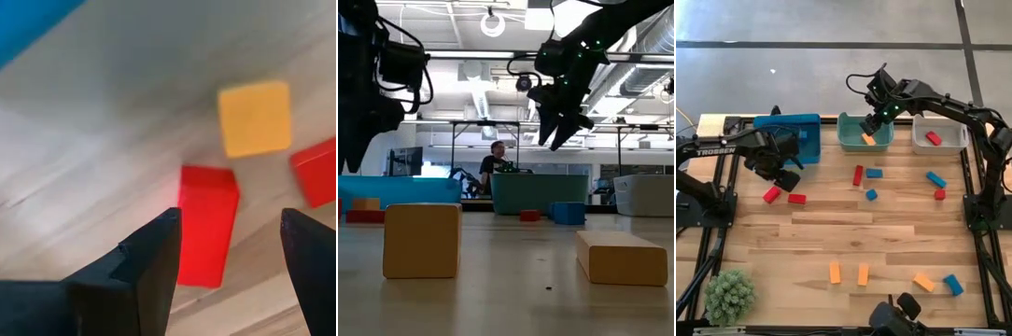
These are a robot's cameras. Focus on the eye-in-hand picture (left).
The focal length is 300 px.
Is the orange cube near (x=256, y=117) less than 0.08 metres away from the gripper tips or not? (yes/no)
Yes
